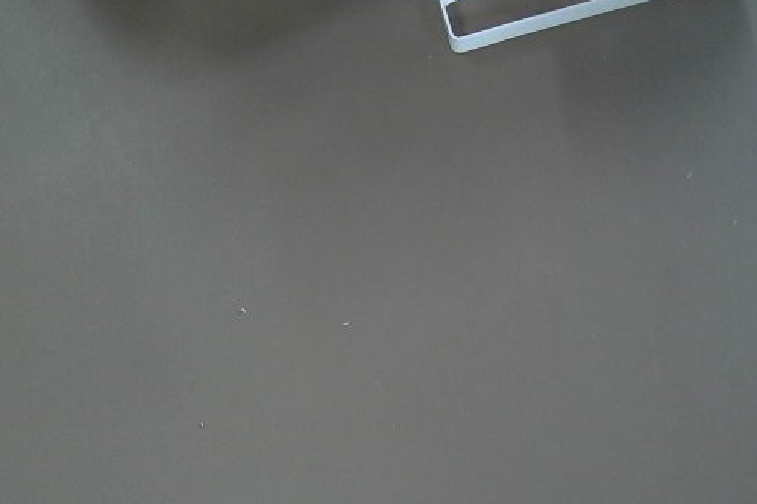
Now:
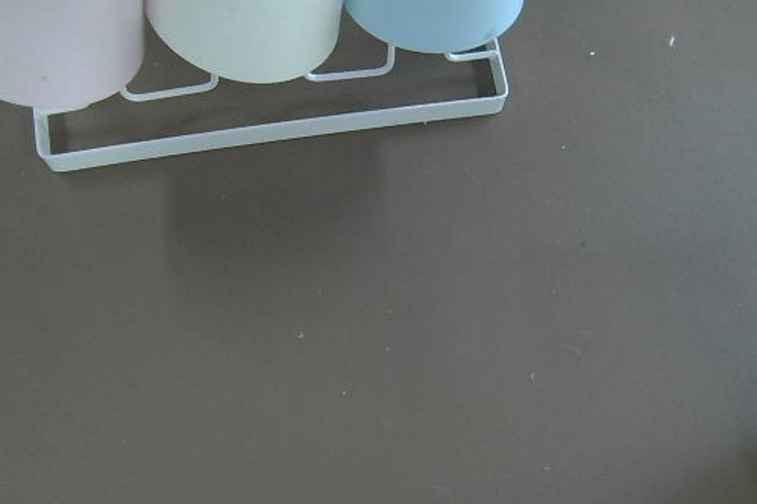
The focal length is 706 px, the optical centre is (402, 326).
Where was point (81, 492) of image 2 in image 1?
[522, 314]
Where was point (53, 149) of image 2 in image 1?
[456, 32]
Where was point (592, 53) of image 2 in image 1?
out of view
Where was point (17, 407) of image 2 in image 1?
[460, 250]
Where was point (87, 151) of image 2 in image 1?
[486, 30]
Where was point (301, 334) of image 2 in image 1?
[689, 173]
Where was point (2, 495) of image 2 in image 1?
[460, 320]
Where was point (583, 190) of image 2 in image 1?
out of view
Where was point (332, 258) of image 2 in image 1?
[710, 104]
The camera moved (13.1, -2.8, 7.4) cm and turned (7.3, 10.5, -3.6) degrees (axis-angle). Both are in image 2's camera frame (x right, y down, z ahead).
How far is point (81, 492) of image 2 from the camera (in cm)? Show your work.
In image 1: (522, 314)
Lens distortion: small
Without the rotation = (522, 314) rotated by (-7.3, -10.5, 3.6) degrees = (389, 407)
Disparity in x = 389 - 81 = 308 px
Pixels from centre = 389 - 402 = -13 px
Depth = (focal length * move right - pixels from centre * move ahead) / disparity = (706 * 13.1 - (-13) * 7.4) / 308 = (9248.6 - (-96.2)) / 308 = 9344.8 / 308 = 30.3 cm
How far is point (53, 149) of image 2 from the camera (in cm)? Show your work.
In image 1: (456, 32)
Lens distortion: small
Without the rotation = (456, 32) rotated by (-7.3, -10.5, 3.6) degrees = (341, 133)
Disparity in x = 341 - 53 = 288 px
Pixels from centre = 341 - 402 = -61 px
Depth = (focal length * move right - pixels from centre * move ahead) / disparity = (706 * 13.1 - (-61) * 7.4) / 288 = (9248.6 - (-451.4)) / 288 = 9700 / 288 = 33.7 cm
